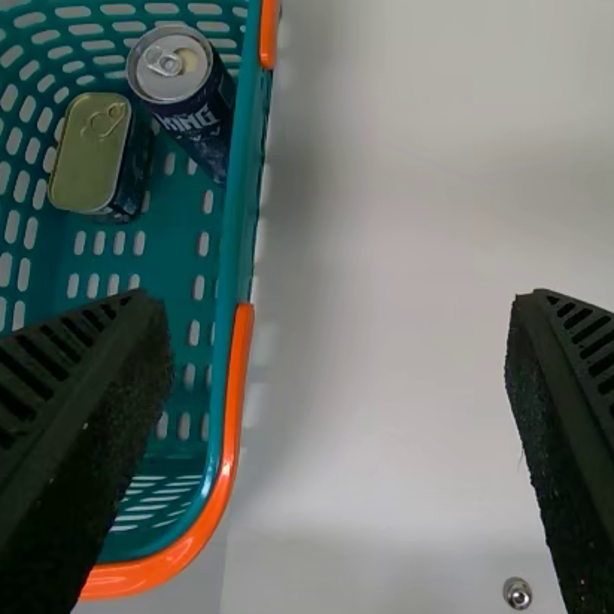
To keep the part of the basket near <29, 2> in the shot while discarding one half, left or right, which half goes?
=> Right
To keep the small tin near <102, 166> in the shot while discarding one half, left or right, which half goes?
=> Right
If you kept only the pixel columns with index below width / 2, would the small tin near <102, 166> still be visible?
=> Yes
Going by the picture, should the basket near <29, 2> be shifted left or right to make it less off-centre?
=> Right
